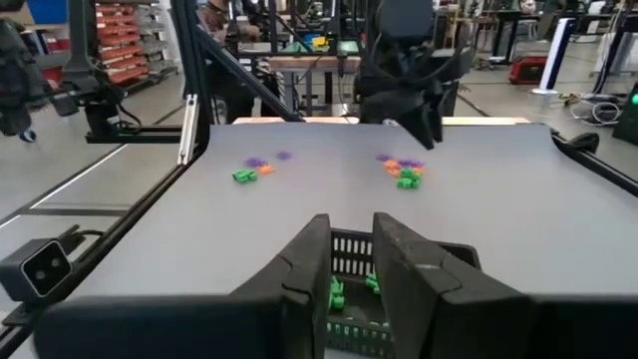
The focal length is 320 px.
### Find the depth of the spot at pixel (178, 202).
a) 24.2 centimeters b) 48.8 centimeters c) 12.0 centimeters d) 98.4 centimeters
b)

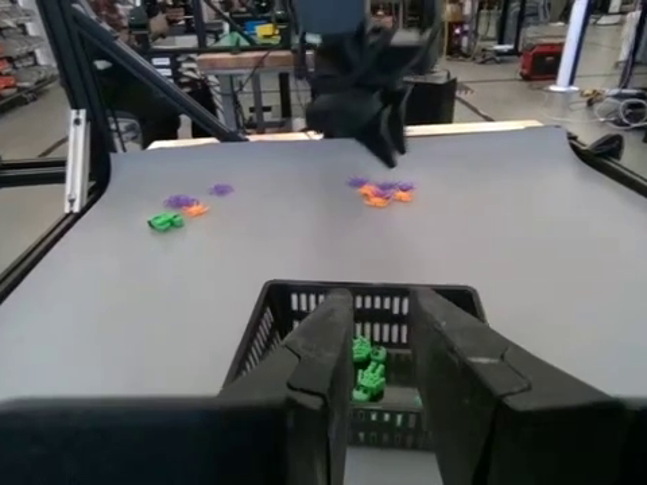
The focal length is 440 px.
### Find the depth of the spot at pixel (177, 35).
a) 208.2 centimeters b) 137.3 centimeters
a)

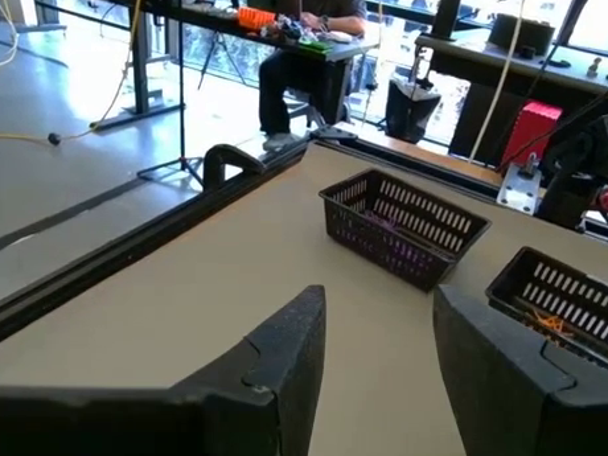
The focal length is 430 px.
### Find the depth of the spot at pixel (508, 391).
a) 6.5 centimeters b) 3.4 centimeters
a)

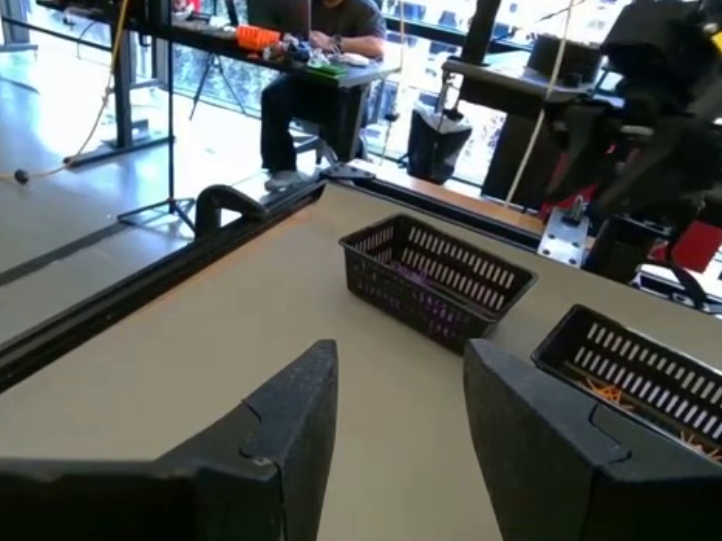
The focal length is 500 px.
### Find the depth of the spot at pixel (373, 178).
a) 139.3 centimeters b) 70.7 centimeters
b)

